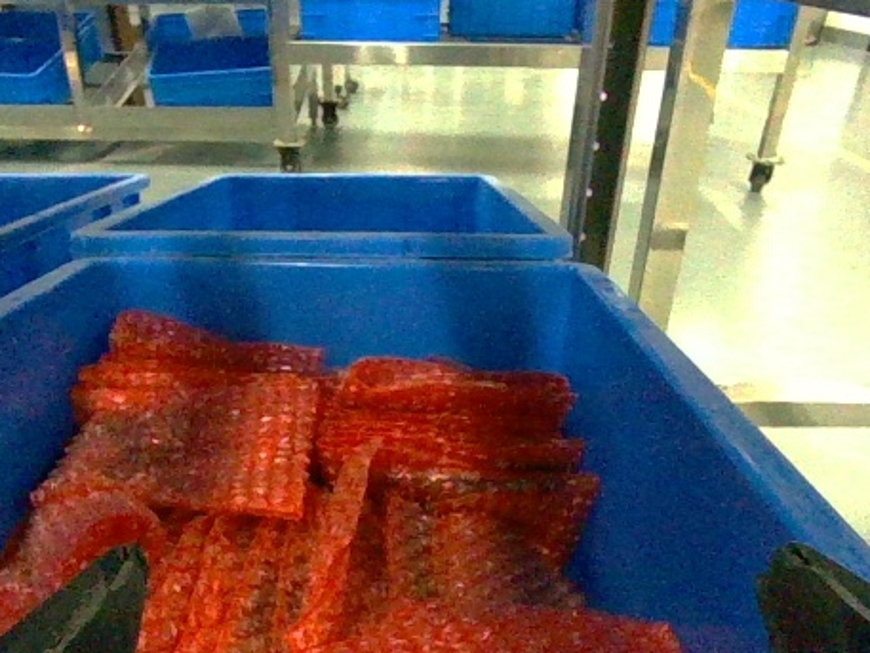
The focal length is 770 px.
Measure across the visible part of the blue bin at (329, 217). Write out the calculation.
Actual size ≈ 35.5 cm
Edge pixels: (117, 217), (545, 217)
Size in pixels = 545 − 117 = 428 px
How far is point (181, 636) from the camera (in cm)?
29.5
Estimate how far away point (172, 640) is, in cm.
29.1
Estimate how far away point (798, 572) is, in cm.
9.4
